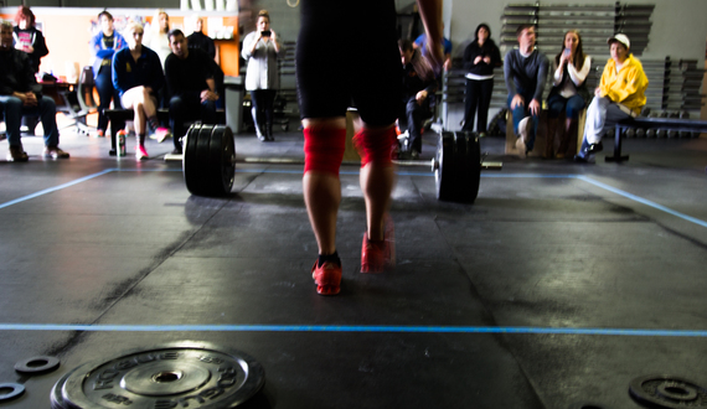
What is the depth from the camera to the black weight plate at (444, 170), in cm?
329.7
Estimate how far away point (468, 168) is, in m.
3.273
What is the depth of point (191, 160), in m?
3.361
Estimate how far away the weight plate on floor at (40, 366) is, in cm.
128.6
